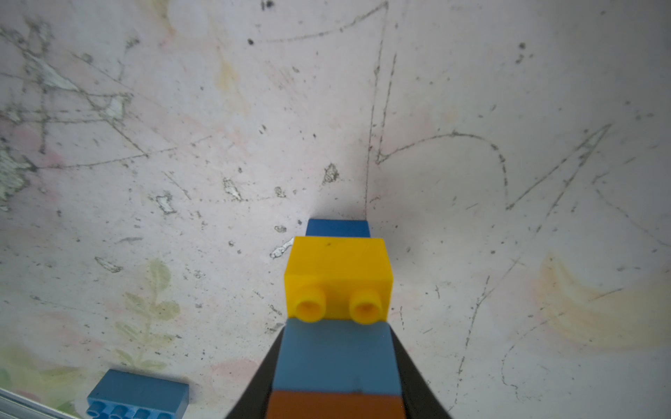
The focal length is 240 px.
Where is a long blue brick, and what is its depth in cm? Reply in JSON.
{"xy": [336, 355], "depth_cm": 6.5}
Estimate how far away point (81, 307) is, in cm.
16.0
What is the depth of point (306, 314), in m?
0.070
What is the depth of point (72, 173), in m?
0.118
